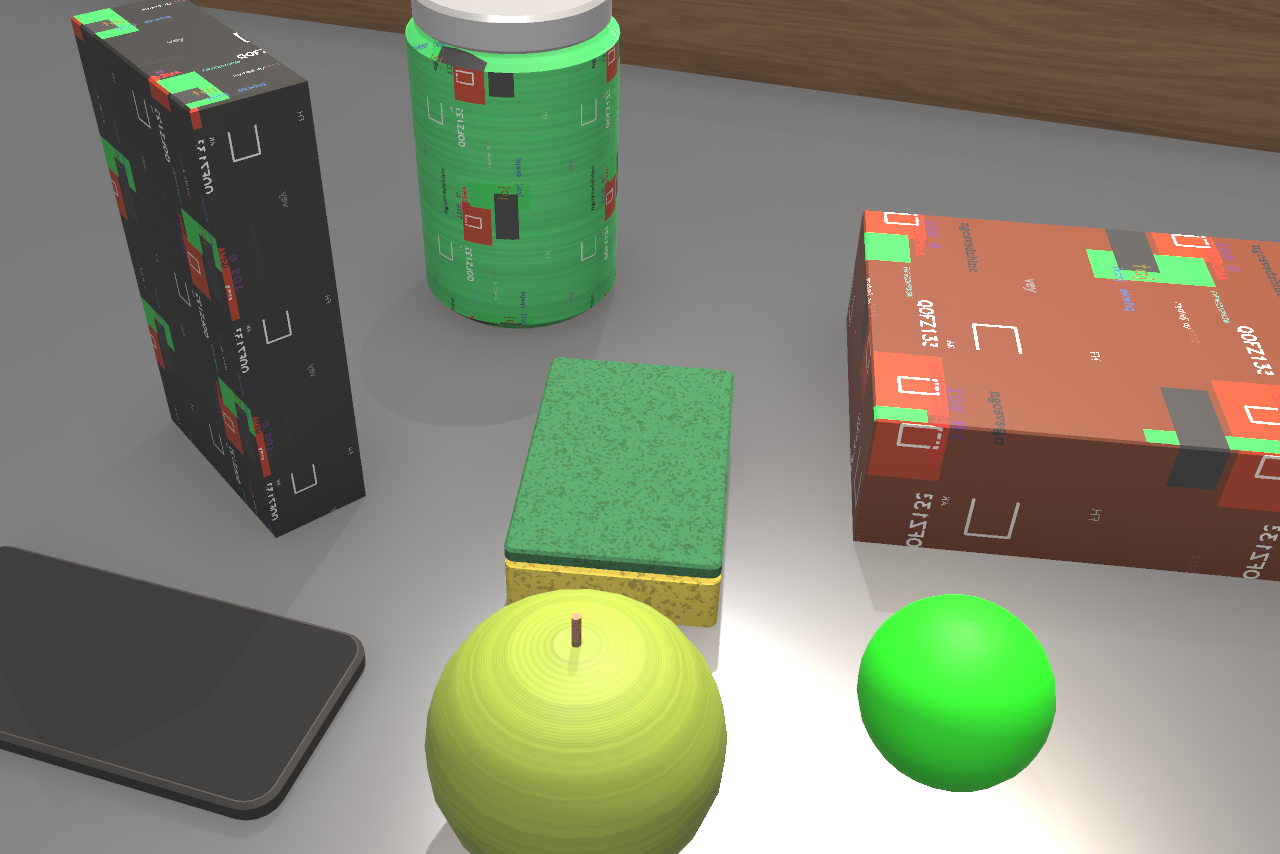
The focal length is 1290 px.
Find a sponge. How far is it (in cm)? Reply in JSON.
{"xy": [626, 487], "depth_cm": 44.3}
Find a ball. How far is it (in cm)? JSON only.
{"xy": [956, 693], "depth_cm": 35.1}
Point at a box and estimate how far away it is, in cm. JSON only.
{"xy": [229, 250], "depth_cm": 39.0}
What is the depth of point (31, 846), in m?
0.362
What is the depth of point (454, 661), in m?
0.340
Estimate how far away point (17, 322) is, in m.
0.564
